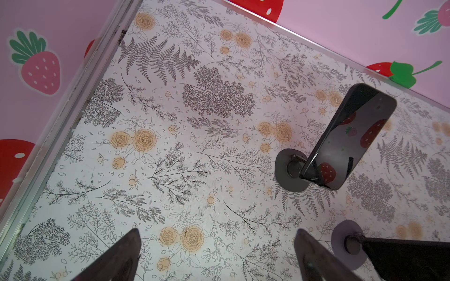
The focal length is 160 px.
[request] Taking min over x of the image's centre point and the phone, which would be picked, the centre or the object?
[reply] The centre
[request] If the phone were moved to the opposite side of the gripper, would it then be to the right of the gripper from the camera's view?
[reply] No
